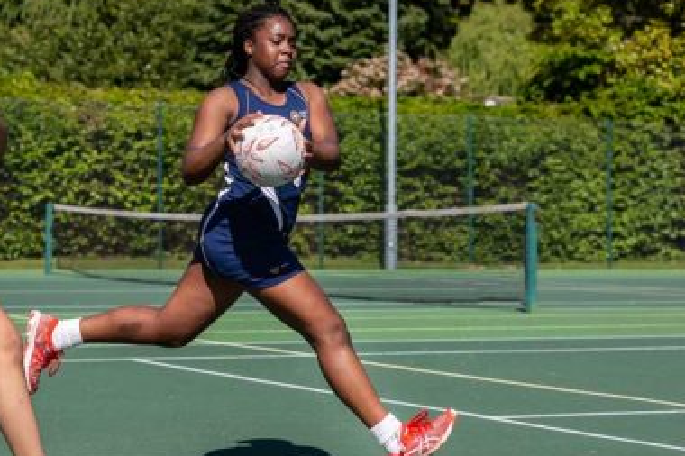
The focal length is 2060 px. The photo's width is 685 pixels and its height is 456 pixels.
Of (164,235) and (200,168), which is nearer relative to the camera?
(200,168)

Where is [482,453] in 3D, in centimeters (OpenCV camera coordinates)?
(63, 101, 930)

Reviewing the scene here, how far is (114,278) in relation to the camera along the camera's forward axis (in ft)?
92.6

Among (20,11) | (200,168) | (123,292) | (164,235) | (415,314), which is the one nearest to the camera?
(200,168)

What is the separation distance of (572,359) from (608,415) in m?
3.88

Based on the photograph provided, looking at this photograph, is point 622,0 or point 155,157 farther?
point 622,0

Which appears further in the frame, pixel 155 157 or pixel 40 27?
pixel 40 27

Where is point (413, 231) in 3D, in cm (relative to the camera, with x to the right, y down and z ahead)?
(114, 6, 3318)

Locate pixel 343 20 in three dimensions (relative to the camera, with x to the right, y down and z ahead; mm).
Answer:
(24, -5534, 55068)

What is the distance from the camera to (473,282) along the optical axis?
92.1ft

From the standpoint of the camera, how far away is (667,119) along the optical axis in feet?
128

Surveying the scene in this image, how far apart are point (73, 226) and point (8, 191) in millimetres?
1115

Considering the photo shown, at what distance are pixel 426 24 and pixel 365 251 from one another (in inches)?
1062

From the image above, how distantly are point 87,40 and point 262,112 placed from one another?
4083cm

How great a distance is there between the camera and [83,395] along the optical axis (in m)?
11.8

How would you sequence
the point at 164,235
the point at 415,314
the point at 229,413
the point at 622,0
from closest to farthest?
the point at 229,413
the point at 415,314
the point at 164,235
the point at 622,0

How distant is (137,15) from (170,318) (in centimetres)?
4352

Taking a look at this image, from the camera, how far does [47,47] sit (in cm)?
4909

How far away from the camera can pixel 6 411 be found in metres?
6.84

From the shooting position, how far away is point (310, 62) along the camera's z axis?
5417 cm

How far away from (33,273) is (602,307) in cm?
1028

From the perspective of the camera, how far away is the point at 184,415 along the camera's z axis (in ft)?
35.1

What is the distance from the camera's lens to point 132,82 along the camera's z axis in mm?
49468
